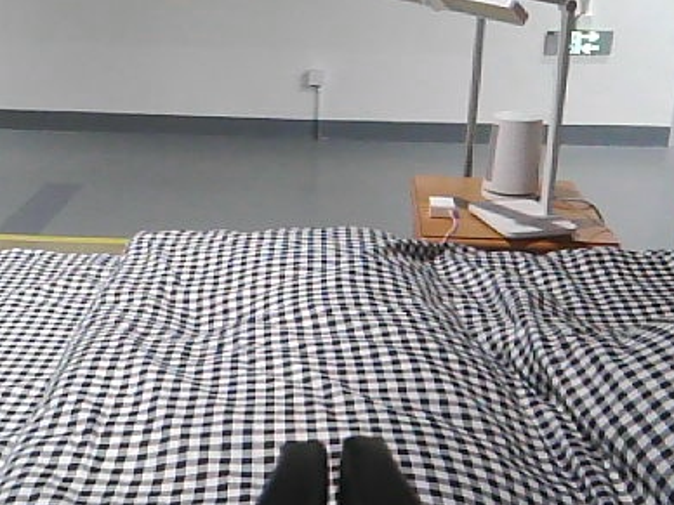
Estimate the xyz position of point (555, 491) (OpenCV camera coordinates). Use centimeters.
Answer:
(21.2, 23.4, 83.0)

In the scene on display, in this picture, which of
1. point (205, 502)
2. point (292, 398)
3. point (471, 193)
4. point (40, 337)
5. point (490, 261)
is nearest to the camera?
point (205, 502)

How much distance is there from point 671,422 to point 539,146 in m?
1.184

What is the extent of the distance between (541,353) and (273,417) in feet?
1.205

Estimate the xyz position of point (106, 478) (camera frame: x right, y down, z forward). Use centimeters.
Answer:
(-21.3, 21.0, 78.8)

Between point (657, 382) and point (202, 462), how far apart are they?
468 mm

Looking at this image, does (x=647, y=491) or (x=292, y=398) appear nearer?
(x=647, y=491)

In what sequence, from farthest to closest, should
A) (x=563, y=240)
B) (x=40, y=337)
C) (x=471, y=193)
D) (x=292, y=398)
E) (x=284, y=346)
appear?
(x=471, y=193) > (x=563, y=240) > (x=40, y=337) > (x=284, y=346) > (x=292, y=398)

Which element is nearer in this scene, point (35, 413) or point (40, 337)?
point (35, 413)

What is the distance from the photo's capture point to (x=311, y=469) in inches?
4.10

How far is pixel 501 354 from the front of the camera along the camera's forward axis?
1.121 metres

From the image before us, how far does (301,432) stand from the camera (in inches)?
33.24

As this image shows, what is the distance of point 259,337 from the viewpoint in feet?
3.542

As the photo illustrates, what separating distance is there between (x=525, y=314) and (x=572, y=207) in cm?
77.2

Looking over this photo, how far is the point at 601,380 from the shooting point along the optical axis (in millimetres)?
938

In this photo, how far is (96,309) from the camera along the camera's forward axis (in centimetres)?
122.6

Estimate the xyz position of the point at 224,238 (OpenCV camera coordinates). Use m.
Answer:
(-0.185, -0.023, 1.420)

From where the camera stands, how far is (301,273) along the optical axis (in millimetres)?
1268

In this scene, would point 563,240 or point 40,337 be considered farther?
point 563,240

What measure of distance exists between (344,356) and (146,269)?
1.500 feet

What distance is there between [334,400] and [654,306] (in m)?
0.621

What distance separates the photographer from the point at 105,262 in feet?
5.037

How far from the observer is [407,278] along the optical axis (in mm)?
1275
